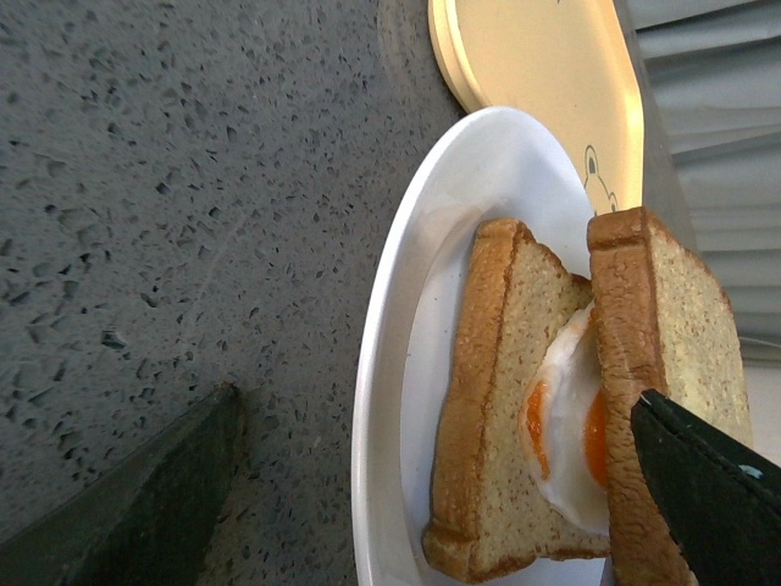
A person stands in front of the camera, facing it. Which of their hands, left or right, is nearer to the fried egg seen at (563, 409)?
A) right B) left
B) left
If the fried egg seen at (563, 409) were moved across to the opposite side of the gripper, which way would it go in the image, left or right?
A) left B) right
A) left
